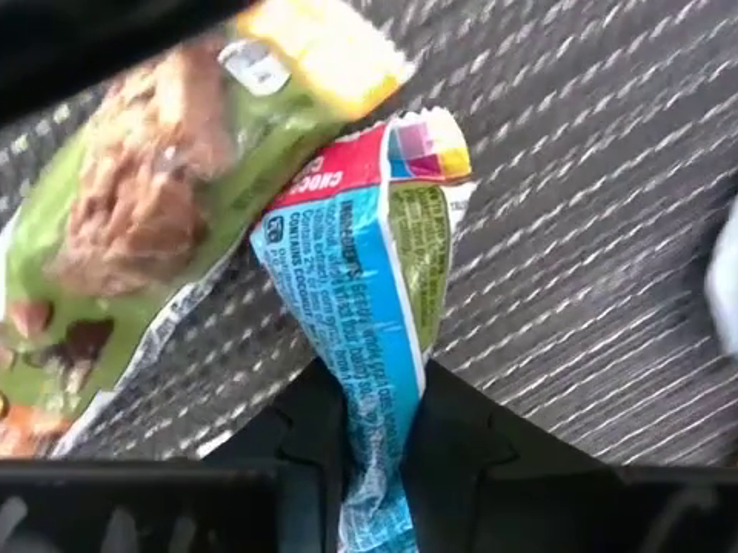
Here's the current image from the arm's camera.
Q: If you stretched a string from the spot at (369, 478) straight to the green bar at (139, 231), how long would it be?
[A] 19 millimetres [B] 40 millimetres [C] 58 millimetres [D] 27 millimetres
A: C
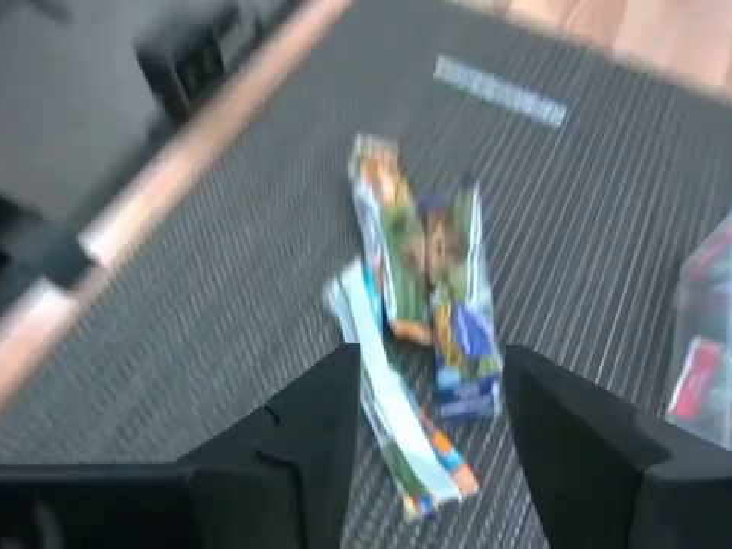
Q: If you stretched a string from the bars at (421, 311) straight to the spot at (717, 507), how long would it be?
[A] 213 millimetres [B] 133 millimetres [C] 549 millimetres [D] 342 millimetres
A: A
